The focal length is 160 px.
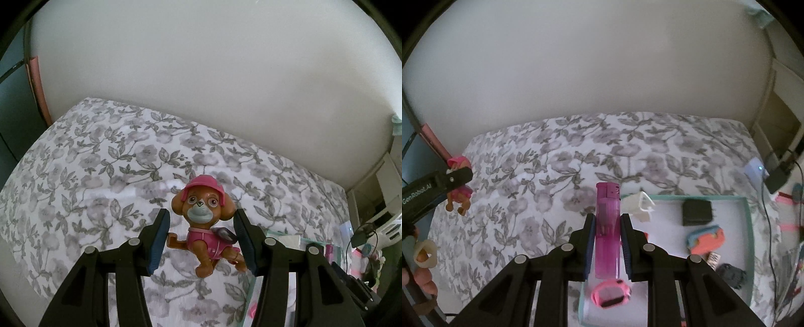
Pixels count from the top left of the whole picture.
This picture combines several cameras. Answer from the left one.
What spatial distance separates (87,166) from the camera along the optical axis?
33.5 cm

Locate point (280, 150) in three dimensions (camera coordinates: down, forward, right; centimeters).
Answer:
(-8.0, 50.6, 29.1)

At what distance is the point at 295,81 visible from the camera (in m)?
0.326

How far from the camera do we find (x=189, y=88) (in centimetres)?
45.1

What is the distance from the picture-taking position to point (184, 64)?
0.396m

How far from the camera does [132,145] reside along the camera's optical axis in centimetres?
40.1

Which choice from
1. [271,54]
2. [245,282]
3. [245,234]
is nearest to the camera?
[245,234]

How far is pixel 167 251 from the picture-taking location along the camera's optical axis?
26.2cm

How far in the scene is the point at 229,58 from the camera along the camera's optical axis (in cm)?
34.7

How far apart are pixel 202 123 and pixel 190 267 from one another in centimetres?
44.7

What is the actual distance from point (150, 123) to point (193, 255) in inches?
15.89

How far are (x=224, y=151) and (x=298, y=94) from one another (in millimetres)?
298

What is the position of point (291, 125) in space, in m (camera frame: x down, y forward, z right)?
(-0.157, 0.428, 0.301)

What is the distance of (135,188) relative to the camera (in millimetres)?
316

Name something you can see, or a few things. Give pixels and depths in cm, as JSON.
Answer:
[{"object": "pink-helmeted plastic puppy figurine", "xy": [204, 221], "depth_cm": 10.1}, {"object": "floral bedspread", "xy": [100, 164], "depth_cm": 34.9}]

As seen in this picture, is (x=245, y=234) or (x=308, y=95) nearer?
(x=245, y=234)

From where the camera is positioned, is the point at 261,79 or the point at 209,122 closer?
the point at 261,79

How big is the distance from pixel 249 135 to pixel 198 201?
463 millimetres
